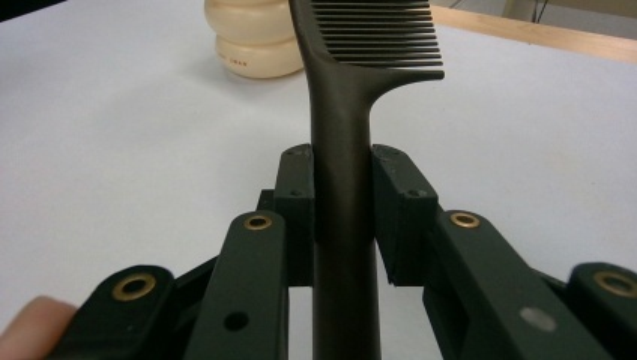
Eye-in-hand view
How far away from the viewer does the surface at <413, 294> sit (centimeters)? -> 16.0
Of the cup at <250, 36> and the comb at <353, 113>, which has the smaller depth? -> comb
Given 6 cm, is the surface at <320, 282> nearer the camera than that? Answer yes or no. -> No.
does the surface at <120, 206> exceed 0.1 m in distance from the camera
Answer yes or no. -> Yes.
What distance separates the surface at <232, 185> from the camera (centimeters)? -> 21.8
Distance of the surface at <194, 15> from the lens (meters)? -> 0.423
